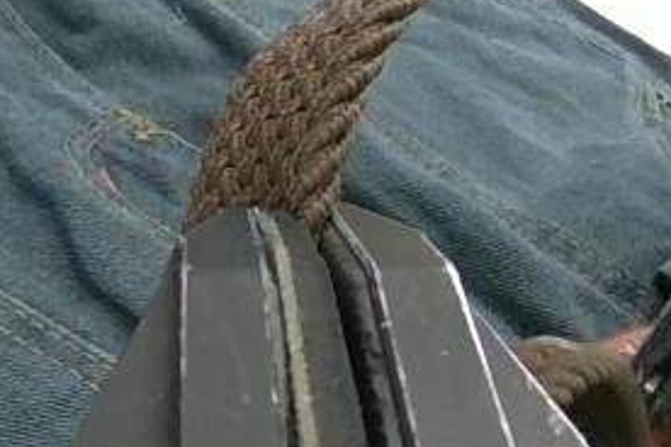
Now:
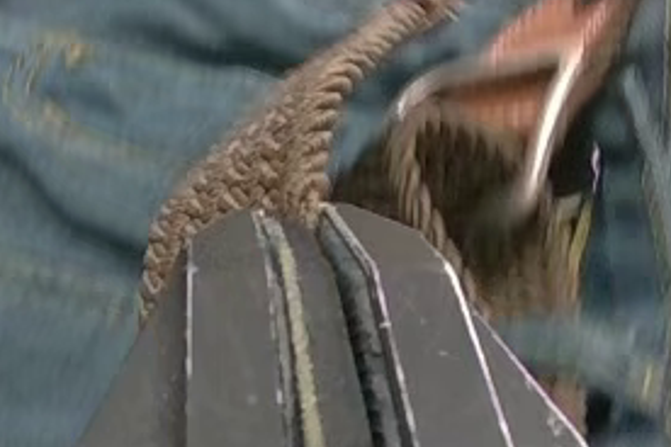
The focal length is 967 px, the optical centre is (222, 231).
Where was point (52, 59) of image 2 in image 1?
[122, 131]
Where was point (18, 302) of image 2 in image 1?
[1, 338]
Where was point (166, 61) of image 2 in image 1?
hidden
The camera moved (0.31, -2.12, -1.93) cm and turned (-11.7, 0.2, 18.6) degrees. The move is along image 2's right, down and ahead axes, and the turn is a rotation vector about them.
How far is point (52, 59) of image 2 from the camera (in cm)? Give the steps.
Same point in image 1: (122, 131)
Lens distortion: small
With the camera's turn undone = (122, 131) rotated by (11.7, -0.2, -18.6) degrees = (54, -32)
Shift in y = -32 − 59 = -91 px
Pixels from centre = -32 − 231 = -263 px
Depth = (focal length × move down − pixels from centre × move ahead) ÷ shift = (967 × (-2.12) − (-263) × (-1.93)) ÷ (-91) = (-2050.04 − 507.59) ÷ (-91) = -2557.63 ÷ (-91) = 28.1 cm
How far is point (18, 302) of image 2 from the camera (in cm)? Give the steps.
Same point in image 1: (1, 338)
Lens distortion: small
With the camera's turn undone = (1, 338) rotated by (11.7, -0.2, -18.6) degrees = (13, 208)
Shift in y = 208 − 302 = -94 px
Pixels from centre = 208 − 231 = -23 px
Depth = (focal length × move down − pixels from centre × move ahead) ÷ shift = (967 × (-2.12) − (-23) × (-1.93)) ÷ (-94) = (-2050.04 − 44.39) ÷ (-94) = -2094.43 ÷ (-94) = 22.3 cm
